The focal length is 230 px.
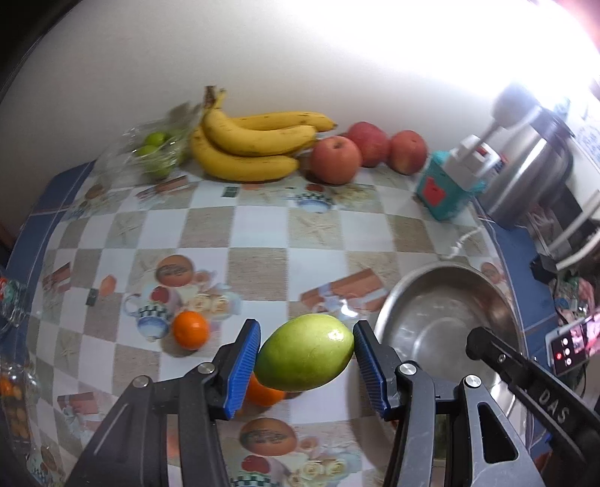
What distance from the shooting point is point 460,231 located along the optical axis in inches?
12.34

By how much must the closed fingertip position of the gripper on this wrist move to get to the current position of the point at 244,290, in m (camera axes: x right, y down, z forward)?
(-0.062, -0.007, 0.106)

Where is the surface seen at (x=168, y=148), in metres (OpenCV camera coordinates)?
(-0.211, -0.180, 0.282)

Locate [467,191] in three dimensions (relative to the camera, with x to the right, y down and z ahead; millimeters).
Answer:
(218, -96, 239)

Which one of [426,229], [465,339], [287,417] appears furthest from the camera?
[426,229]

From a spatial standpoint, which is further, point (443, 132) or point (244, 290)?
point (443, 132)

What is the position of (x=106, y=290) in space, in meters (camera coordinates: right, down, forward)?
(-0.253, 0.034, 0.213)

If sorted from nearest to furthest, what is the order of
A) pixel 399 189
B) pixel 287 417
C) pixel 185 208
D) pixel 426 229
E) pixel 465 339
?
pixel 287 417, pixel 465 339, pixel 185 208, pixel 426 229, pixel 399 189

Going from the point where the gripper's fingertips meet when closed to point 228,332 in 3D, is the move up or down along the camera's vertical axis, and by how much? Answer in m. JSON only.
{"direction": "down", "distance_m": 0.033}

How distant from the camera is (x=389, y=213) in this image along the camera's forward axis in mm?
308

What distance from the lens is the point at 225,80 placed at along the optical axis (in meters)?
0.287

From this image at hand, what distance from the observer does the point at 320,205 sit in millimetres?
300

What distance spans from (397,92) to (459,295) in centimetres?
36.3

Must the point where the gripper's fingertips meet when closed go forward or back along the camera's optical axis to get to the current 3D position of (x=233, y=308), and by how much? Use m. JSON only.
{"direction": "forward", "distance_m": 0.095}

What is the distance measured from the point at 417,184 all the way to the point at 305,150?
8.13 inches

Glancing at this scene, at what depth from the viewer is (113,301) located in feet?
0.687

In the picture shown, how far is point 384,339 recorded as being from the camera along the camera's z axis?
20.5cm

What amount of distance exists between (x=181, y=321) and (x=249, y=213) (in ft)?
0.517

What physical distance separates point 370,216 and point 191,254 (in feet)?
0.774

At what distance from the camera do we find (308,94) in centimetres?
32.2

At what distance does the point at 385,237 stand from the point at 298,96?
0.936 feet

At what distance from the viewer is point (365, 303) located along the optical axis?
242 millimetres

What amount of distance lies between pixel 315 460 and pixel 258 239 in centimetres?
24.8

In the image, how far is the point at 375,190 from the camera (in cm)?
33.0

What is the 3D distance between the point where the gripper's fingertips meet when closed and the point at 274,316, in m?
0.102

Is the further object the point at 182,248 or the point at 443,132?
the point at 443,132

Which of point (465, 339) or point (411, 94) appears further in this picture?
point (411, 94)
